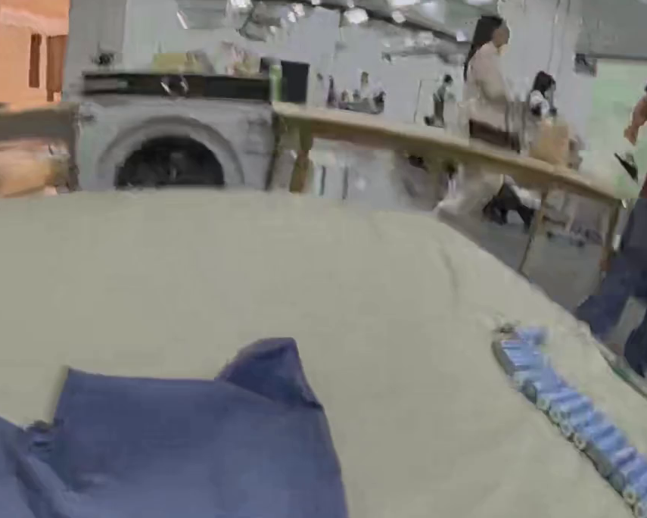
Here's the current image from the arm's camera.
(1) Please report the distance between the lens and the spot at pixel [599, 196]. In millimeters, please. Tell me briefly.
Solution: About 1610 millimeters from the camera.
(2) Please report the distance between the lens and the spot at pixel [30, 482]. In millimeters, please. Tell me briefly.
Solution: About 181 millimeters from the camera.
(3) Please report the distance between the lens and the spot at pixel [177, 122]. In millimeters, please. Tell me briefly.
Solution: About 1201 millimeters from the camera.
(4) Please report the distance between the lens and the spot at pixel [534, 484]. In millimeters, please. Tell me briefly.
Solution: About 278 millimeters from the camera.
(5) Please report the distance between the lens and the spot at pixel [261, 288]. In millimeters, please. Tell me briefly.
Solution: About 494 millimeters from the camera.
